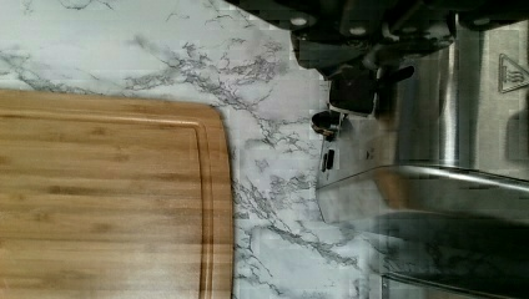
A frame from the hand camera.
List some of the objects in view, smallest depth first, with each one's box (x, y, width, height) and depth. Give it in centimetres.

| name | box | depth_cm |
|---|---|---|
| stainless steel toaster | [317, 21, 212, 202] | 19.6 |
| wooden cutting board | [0, 91, 232, 208] | 32.1 |

